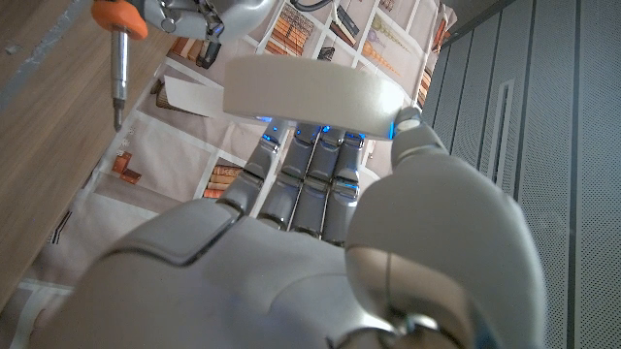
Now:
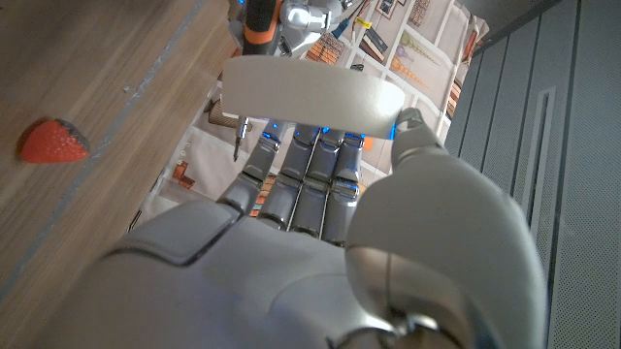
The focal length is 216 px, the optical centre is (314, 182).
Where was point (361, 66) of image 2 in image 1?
[332, 49]
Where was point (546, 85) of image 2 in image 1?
[506, 77]
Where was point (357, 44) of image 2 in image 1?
[327, 25]
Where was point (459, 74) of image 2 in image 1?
[429, 62]
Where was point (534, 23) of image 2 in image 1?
[495, 18]
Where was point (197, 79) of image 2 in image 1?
[135, 51]
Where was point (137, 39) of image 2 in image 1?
out of view
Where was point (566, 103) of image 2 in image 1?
[523, 95]
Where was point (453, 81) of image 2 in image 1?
[424, 70]
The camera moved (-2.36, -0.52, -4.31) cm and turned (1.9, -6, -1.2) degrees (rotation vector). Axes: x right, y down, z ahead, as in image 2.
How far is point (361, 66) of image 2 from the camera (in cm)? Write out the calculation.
In image 1: (332, 49)
Lens distortion: small, but non-square pixels can throw off triangulation
Estimated depth: about 79.1 cm
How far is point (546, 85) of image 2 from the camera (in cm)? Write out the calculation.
In image 1: (506, 77)
Lens distortion: small, but non-square pixels can throw off triangulation
Estimated depth: about 136.3 cm
